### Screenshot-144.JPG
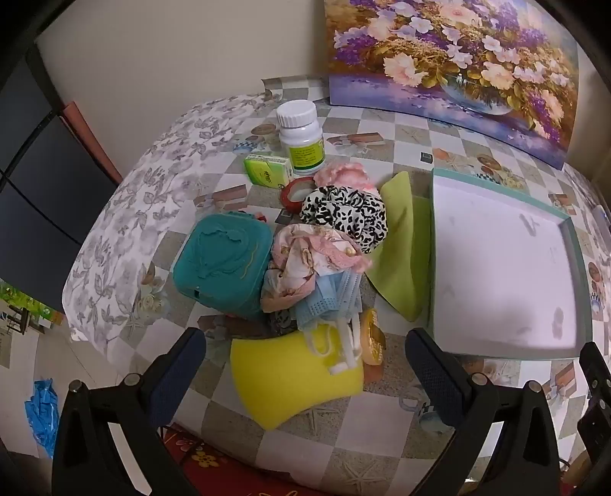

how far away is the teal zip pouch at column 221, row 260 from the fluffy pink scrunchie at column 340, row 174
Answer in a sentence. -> The segment joining the fluffy pink scrunchie at column 340, row 174 and the teal zip pouch at column 221, row 260 has a length of 165mm.
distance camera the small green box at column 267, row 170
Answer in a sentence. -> The small green box at column 267, row 170 lies at roughly 286mm from the camera.
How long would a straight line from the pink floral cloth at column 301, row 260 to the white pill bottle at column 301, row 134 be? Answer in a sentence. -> In the real scene, the pink floral cloth at column 301, row 260 and the white pill bottle at column 301, row 134 are separated by 181mm, point to point.
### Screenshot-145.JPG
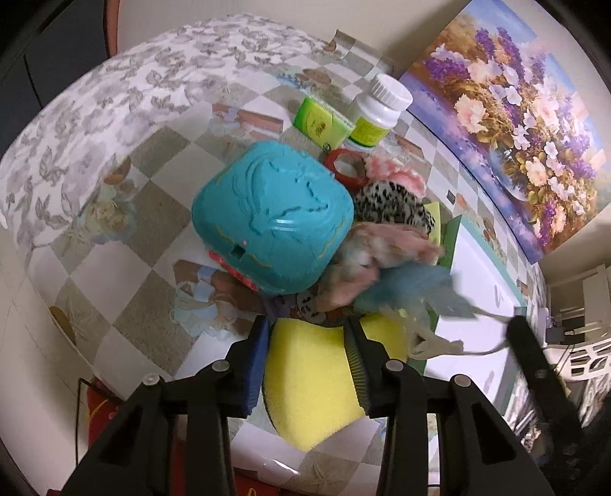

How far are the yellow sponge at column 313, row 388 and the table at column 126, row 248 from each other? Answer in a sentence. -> As the crow flies, the yellow sponge at column 313, row 388 to the table at column 126, row 248 is 184mm.
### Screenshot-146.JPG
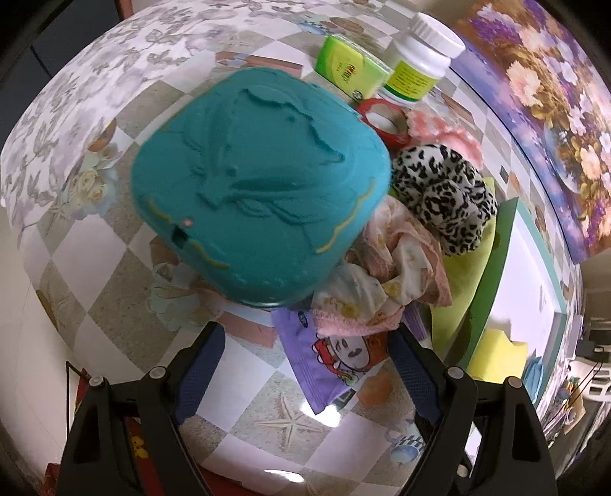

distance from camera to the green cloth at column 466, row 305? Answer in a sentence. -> The z-distance from the camera to the green cloth at column 466, row 305 is 148mm.
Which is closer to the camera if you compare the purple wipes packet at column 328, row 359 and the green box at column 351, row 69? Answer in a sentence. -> Between the green box at column 351, row 69 and the purple wipes packet at column 328, row 359, the nearer to the camera turns out to be the purple wipes packet.
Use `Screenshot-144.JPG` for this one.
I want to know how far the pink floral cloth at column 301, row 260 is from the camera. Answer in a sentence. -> Relative to the camera, the pink floral cloth at column 301, row 260 sits at a depth of 166mm.
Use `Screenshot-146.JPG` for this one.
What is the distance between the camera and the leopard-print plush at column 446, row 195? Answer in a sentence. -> The distance from the camera to the leopard-print plush at column 446, row 195 is 107mm.
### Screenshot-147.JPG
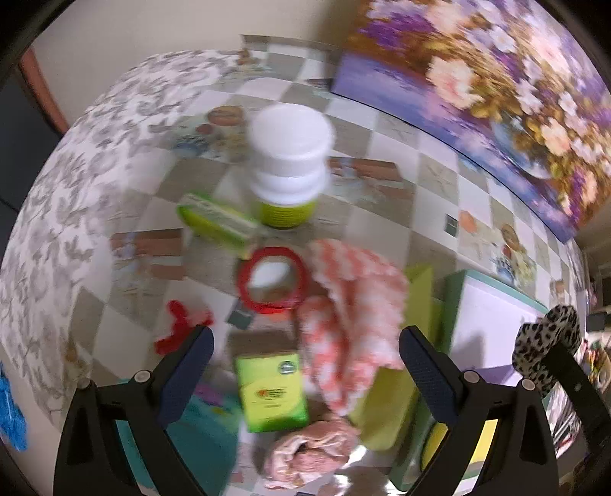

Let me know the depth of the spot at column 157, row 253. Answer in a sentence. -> The spot at column 157, row 253 lies at roughly 187mm from the camera.
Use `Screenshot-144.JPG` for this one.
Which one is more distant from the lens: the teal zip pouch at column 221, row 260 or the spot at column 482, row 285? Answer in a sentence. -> Depth comparison of the teal zip pouch at column 221, row 260 and the spot at column 482, row 285: the farther is the spot at column 482, row 285.
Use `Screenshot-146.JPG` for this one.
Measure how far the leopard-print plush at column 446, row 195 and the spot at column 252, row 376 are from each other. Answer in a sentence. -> From the leopard-print plush at column 446, row 195 to the spot at column 252, row 376 it is 159mm.
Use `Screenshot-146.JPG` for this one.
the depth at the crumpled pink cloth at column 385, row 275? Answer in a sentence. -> The range from the camera to the crumpled pink cloth at column 385, row 275 is 97mm.
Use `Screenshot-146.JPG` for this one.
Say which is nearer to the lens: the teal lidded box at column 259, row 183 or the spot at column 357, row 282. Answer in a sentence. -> Measured from the camera, the closer of the teal lidded box at column 259, row 183 and the spot at column 357, row 282 is the teal lidded box at column 259, row 183.
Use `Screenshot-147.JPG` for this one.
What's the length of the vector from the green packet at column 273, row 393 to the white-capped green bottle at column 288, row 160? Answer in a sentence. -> Measured point to point, the green packet at column 273, row 393 and the white-capped green bottle at column 288, row 160 are 152mm apart.
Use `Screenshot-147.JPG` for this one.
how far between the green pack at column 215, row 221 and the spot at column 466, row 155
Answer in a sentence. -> Measured in 3D, the distance from the green pack at column 215, row 221 to the spot at column 466, row 155 is 357mm.
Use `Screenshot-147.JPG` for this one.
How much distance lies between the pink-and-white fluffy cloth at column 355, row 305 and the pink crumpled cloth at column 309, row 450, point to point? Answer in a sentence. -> The real-world distance between the pink-and-white fluffy cloth at column 355, row 305 and the pink crumpled cloth at column 309, row 450 is approximately 119mm.
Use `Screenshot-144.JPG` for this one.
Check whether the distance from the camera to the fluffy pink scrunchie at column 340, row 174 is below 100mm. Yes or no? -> No.
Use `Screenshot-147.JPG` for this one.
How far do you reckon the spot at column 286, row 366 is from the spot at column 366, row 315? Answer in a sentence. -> Between the spot at column 286, row 366 and the spot at column 366, row 315, the distance is 67mm.
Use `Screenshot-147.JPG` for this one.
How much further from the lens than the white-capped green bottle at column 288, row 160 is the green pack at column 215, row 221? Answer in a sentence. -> The range offset of the green pack at column 215, row 221 beyond the white-capped green bottle at column 288, row 160 is 41mm.
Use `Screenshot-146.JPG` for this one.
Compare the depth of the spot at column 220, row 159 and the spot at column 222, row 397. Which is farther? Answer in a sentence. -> Between the spot at column 222, row 397 and the spot at column 220, row 159, the one that lies farther from the camera is the spot at column 222, row 397.
